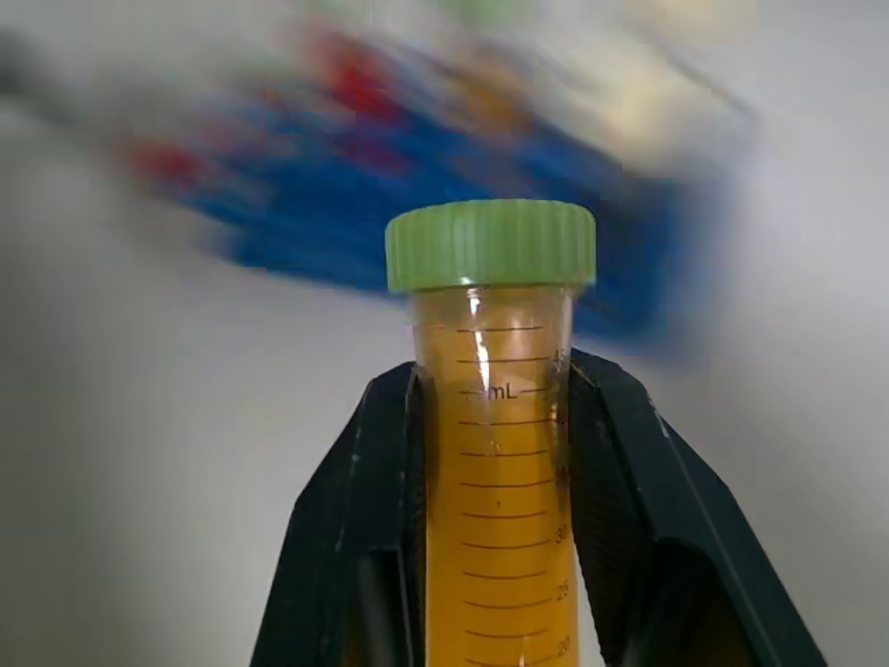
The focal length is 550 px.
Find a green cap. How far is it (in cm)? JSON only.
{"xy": [497, 242], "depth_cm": 8.1}
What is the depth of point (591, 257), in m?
0.091
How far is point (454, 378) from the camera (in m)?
0.088
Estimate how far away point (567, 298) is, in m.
0.089
